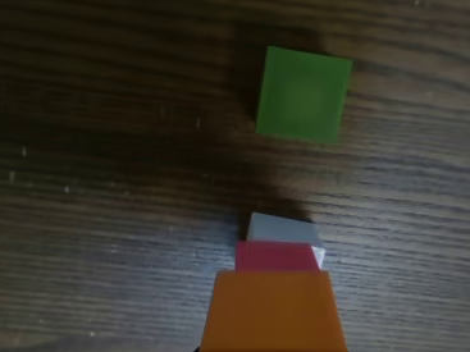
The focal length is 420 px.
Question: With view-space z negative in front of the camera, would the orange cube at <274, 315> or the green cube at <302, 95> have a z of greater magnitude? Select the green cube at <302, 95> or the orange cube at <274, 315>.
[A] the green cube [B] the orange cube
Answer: A

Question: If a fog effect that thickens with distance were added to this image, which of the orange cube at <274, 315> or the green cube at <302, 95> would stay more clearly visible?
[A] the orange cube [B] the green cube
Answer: A

